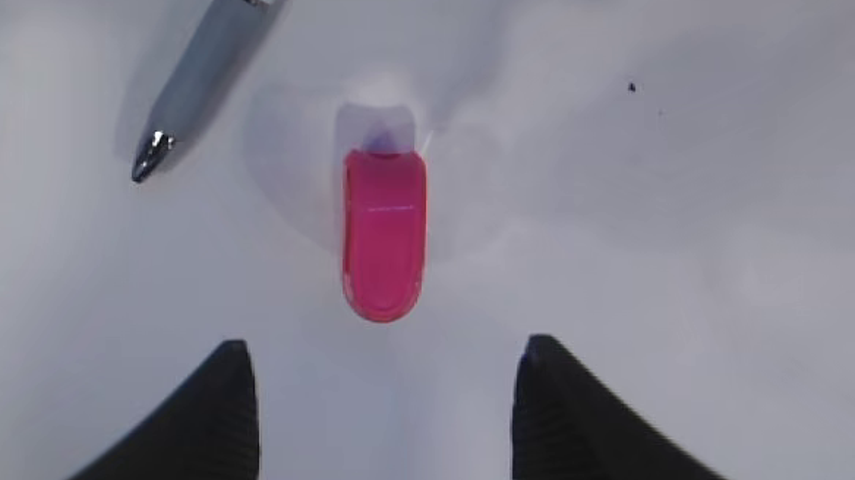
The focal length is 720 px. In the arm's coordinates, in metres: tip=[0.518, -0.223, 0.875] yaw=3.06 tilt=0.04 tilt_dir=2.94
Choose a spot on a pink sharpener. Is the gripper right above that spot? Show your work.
Pink sharpener: at (382, 231)
Spot straight below the gripper: (369, 229)
Offset right in the picture: about 0.003 m
Offset up in the picture: about -0.001 m
Picture right, in the arm's axes = (cos(yaw), sin(yaw)) = (cos(3.06), sin(3.06)) = (-0.997, 0.082)
Picture up, in the arm's axes = (-sin(yaw), cos(yaw)) = (-0.082, -0.997)
Move = offset right * picture right + offset up * picture up = 0.003 * (-0.997, 0.082) + (-0.001) * (-0.082, -0.997) = (-0.003, 0.001) m
Goal = tip + move = (0.518, -0.223) + (-0.003, 0.001) = (0.515, -0.222) m
Distance to move = sqrt((-0.003)^2 + 0.001^2) = 0.003 m
Lined up (within 0.02 m)? 0.003 < 0.02, so yes
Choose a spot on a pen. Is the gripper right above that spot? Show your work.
Pen: at (211, 60)
Spot straight below the gripper: (369, 229)
Offset right in the picture: about -0.037 m
Offset up in the picture: about 0.033 m
Picture right, in the arm's axes = (cos(yaw), sin(yaw)) = (cos(3.06), sin(3.06)) = (-0.997, 0.082)
Picture up, in the arm's axes = (-sin(yaw), cos(yaw)) = (-0.082, -0.997)
Move = offset right * picture right + offset up * picture up = -0.037 * (-0.997, 0.082) + 0.033 * (-0.082, -0.997) = (0.034, -0.036) m
Goal = tip + move = (0.518, -0.223) + (0.034, -0.036) = (0.552, -0.259) m
Distance to move = sqrt(0.034^2 + (-0.036)^2) = 0.050 m
Lined up (within 0.02 m)? 0.050 >= 0.02, so no
